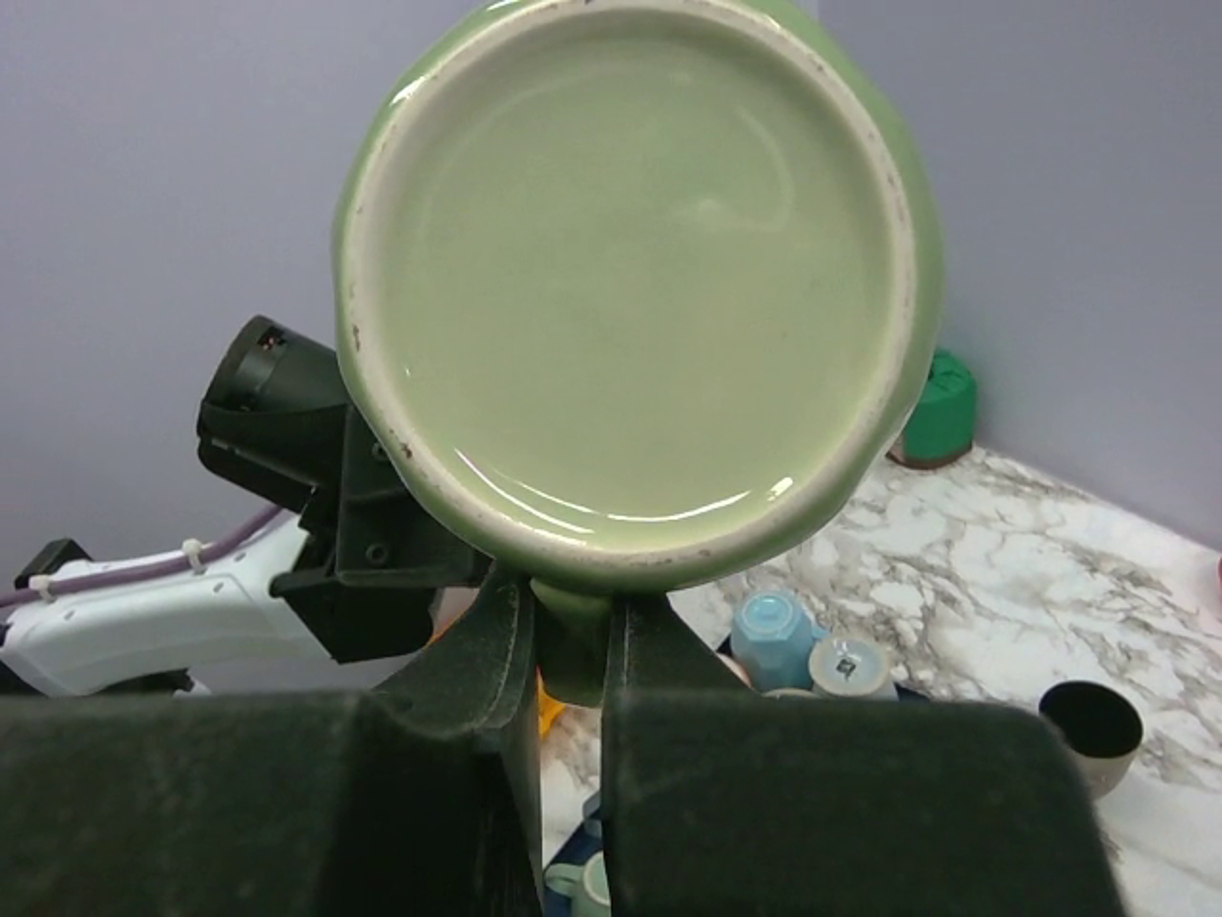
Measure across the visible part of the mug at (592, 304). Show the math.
Real span ≈ 7.5 cm
Edges: (337, 304), (940, 304)
Span in the image = 940 − 337 = 603 px
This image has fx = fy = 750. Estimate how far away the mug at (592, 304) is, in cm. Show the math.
Distance from the camera = focal length × real span / span in the image = 750 × 7.5 / 603 = 9.3 cm
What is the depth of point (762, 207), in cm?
8.9
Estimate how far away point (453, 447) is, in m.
0.097
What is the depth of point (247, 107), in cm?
58.1
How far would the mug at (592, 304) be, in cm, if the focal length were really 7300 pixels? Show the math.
Distance from the camera = focal length × real span / span in the image = 7300 × 7.5 / 603 = 90.8 cm
